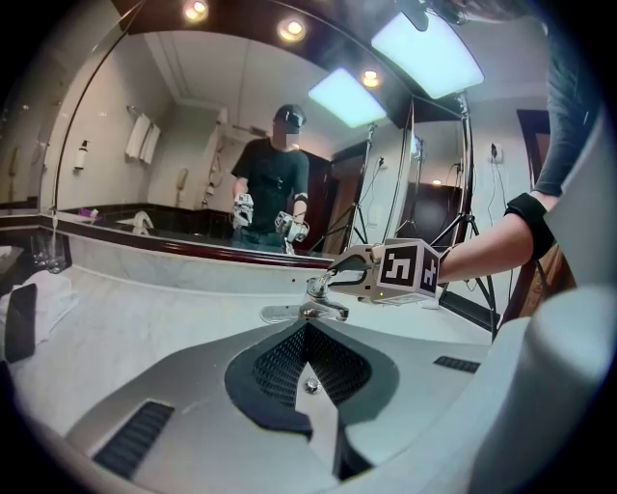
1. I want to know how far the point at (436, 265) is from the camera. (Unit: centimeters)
roughly 15.6 centimetres
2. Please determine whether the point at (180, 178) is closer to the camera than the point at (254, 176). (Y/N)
N
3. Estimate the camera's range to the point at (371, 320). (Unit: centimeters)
roughly 40.7 centimetres
